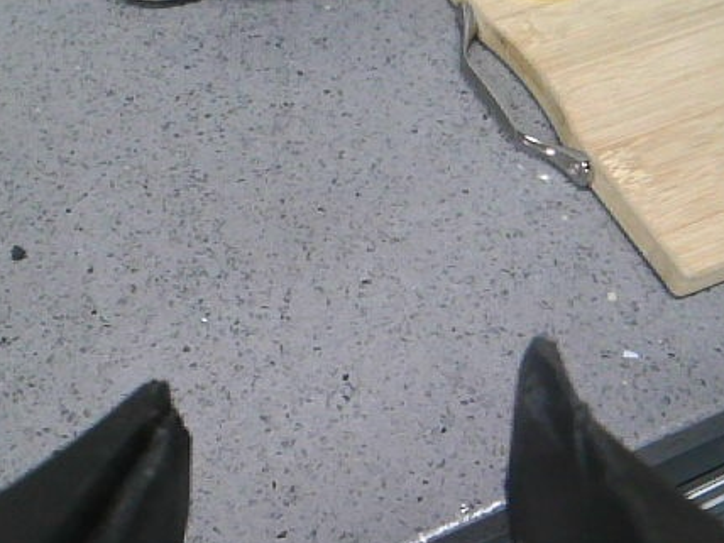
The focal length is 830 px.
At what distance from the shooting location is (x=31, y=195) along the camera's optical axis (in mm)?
352

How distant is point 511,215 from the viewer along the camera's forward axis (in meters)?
0.341

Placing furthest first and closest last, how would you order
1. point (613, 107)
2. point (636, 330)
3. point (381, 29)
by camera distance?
point (381, 29), point (613, 107), point (636, 330)

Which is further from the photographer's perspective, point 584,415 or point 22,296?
point 22,296

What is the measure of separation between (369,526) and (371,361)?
2.37 inches

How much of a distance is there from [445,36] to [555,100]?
75 mm

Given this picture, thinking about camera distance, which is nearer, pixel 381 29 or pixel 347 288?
pixel 347 288

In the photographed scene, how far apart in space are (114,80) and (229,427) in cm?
18.8

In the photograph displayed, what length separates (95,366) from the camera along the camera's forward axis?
0.307 metres

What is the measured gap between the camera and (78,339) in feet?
1.029

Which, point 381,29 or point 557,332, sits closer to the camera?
point 557,332

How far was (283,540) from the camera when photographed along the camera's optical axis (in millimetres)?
271

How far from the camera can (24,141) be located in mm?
370

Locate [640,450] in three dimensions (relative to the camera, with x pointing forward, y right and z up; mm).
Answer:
(289, 96, -62)

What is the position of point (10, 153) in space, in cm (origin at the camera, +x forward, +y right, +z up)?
(36.6, -15.4, 5.2)

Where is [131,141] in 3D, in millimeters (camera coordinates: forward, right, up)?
(368, -102, 58)

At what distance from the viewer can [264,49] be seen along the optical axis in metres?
0.400

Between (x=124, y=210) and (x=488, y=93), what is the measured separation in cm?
16.6

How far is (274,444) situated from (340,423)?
2.4 cm

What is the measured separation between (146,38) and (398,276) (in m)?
0.185

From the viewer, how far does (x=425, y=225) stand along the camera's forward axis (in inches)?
13.34

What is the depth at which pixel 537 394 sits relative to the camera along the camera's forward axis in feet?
0.378

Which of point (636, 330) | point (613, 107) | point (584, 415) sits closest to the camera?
point (584, 415)
